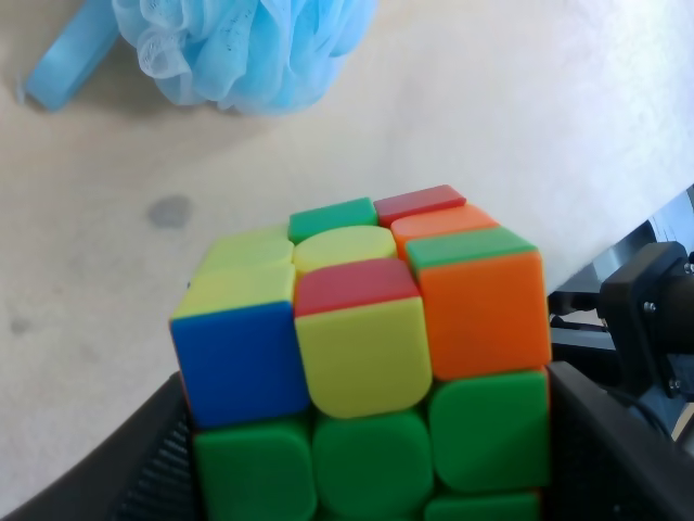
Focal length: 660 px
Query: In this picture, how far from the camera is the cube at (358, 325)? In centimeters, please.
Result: 9.3 centimeters
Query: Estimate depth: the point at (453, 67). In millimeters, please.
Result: 483 millimeters
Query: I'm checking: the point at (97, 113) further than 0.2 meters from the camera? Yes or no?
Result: yes
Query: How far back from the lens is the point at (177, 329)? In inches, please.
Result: 3.7 inches
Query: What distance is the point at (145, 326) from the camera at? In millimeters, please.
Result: 352 millimeters
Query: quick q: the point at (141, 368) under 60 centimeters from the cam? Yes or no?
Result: yes
